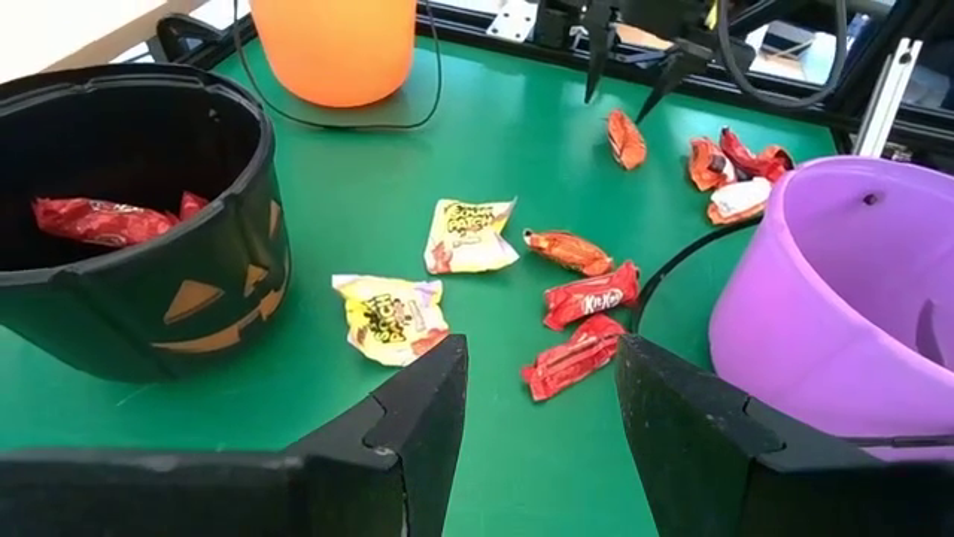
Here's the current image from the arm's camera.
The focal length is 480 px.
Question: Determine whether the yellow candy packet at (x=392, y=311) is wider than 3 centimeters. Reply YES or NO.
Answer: YES.

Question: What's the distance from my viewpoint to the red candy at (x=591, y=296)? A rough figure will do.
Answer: 36 centimeters.

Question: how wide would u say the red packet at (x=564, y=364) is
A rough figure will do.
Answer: 3 centimeters.

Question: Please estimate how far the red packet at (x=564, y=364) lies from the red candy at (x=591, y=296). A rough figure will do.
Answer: 6 centimeters.

